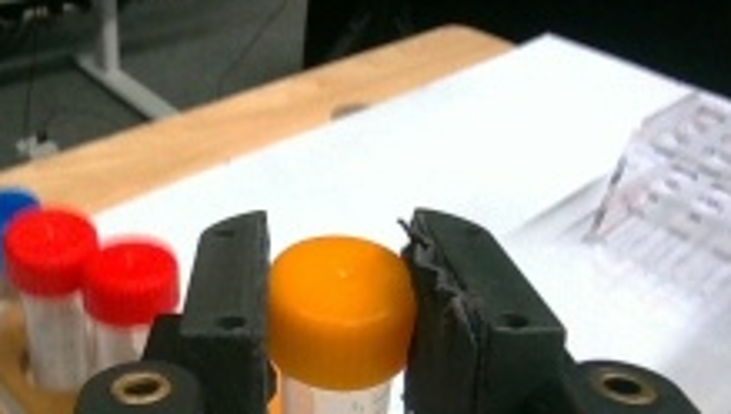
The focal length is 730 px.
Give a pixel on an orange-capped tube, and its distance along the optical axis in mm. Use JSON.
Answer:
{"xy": [338, 305], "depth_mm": 88}

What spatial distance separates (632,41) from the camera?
48.94 inches

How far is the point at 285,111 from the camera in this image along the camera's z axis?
55.7cm

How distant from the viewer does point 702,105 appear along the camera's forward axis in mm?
440

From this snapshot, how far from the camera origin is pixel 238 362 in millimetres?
73

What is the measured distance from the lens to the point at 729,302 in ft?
1.313

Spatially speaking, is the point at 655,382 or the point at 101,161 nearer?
the point at 655,382

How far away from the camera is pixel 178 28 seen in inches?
88.43

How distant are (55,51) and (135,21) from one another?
0.339 meters

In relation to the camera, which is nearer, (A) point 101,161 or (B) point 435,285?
(B) point 435,285

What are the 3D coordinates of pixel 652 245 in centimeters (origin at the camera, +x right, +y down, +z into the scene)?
(15.4, 2.2, 41.8)

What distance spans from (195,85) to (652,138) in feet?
5.534

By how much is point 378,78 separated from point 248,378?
57.7cm

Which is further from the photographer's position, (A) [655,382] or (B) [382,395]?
(B) [382,395]

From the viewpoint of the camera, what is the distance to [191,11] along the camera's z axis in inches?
93.89

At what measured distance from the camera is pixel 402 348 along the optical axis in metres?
0.092

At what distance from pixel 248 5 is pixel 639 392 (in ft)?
8.461

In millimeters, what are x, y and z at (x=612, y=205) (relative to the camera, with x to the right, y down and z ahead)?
(133, 0, 418)
